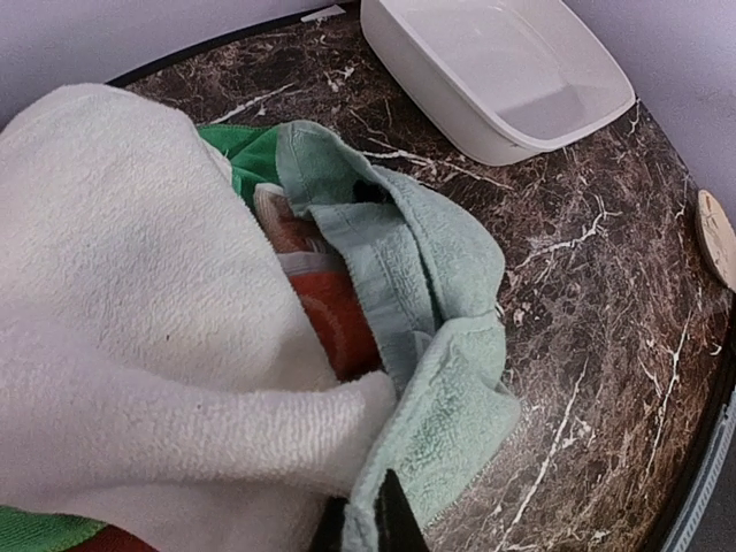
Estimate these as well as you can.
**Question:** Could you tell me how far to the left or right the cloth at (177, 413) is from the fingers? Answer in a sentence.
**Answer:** Seen from the wrist camera, the cloth at (177, 413) is offset from the fingertips by 0.047 meters to the left.

